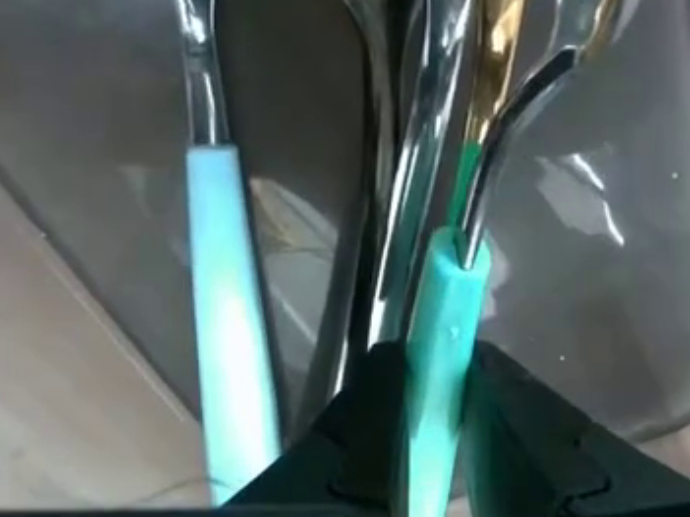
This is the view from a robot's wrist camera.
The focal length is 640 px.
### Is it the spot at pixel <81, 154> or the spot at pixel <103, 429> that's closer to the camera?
spot at pixel <81, 154>

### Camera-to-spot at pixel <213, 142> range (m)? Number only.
0.110

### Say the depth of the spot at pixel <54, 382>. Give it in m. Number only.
0.142

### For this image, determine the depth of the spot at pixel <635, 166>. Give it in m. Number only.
0.120

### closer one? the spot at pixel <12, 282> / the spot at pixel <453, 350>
spot at pixel <453, 350>

